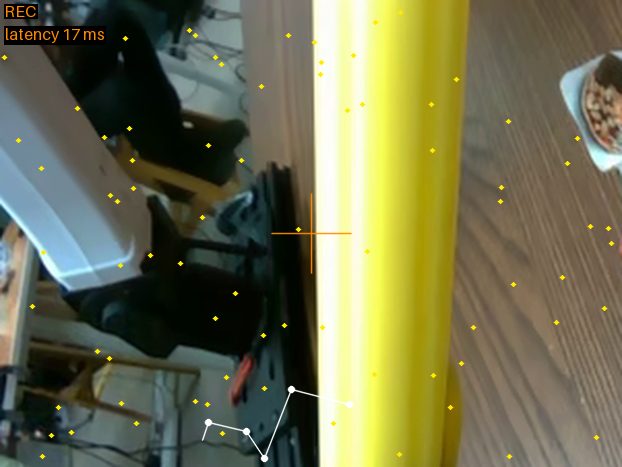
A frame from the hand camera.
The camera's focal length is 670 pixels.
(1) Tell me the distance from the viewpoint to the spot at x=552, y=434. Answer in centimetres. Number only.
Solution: 30.3
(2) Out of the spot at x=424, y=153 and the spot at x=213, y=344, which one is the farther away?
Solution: spot at x=213, y=344
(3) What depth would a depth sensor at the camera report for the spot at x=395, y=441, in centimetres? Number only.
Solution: 7.1
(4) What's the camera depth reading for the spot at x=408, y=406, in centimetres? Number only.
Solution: 7.0
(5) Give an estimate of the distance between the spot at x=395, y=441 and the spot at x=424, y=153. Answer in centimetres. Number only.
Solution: 3.1
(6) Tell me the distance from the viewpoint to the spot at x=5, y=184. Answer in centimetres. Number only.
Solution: 37.7
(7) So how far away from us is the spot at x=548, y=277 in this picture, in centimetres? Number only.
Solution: 33.5
